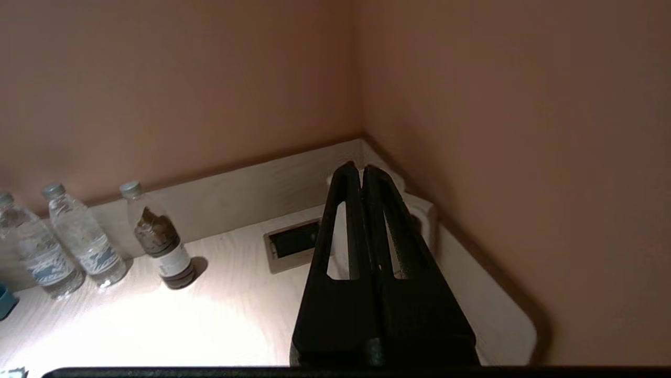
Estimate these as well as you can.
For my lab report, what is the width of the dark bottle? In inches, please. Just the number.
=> 2.4
